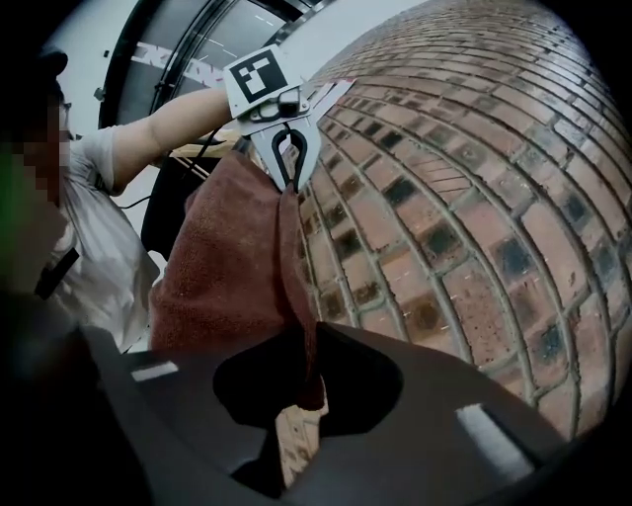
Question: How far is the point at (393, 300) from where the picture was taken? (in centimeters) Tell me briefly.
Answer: Seen from the camera, the point at (393, 300) lies at a depth of 17.6 centimeters.

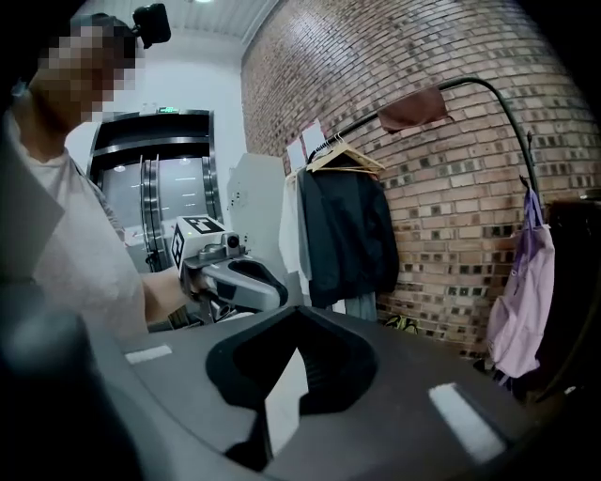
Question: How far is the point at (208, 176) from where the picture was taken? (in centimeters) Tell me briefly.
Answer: Seen from the camera, the point at (208, 176) lies at a depth of 187.3 centimeters.

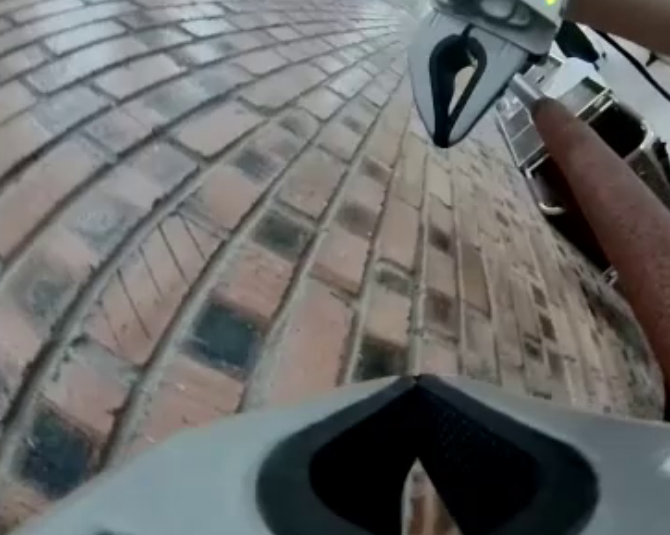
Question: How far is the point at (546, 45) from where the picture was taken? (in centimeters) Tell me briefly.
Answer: Seen from the camera, the point at (546, 45) lies at a depth of 13.2 centimeters.

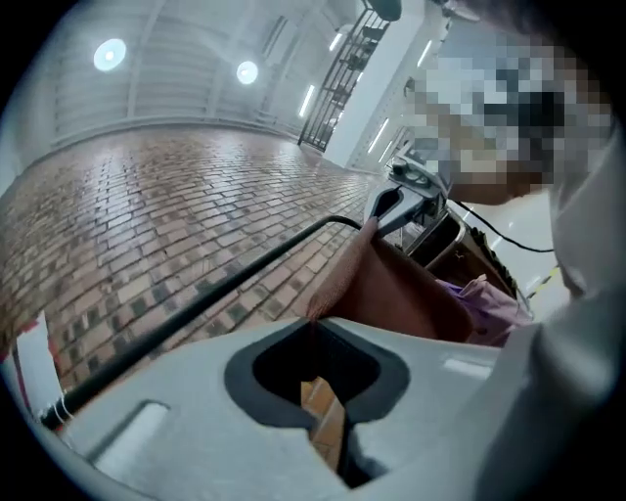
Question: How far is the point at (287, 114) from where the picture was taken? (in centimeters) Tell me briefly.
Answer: Seen from the camera, the point at (287, 114) lies at a depth of 357.9 centimeters.

